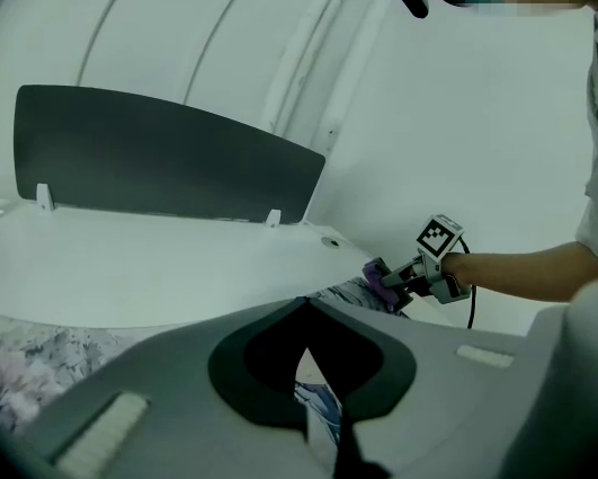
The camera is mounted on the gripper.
Seen from the camera, the cloth near [377, 273] lies at a depth of 14.6 in.
The estimated distance from the spot at [240, 257] to the spot at [253, 131] is 11.0 in.
The spot at [253, 131] is at a depth of 12.9 in.
The estimated depth of the spot at [168, 296] from the camera is 8.2 in.
The spot at [253, 303] and the spot at [288, 274] differ in depth, and the closer of them is the spot at [253, 303].
The spot at [354, 281] is at a depth of 16.4 in.
